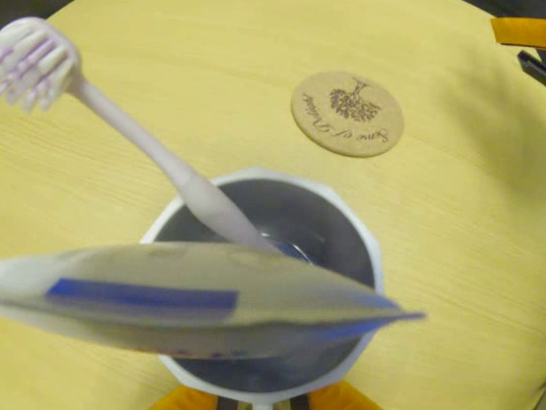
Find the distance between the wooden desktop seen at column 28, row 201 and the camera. 165 mm
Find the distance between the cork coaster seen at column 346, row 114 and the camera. 183 mm
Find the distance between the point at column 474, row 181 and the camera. 170 mm
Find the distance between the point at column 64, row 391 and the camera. 121 mm
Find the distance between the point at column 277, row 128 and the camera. 180 mm
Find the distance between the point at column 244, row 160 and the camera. 172 mm
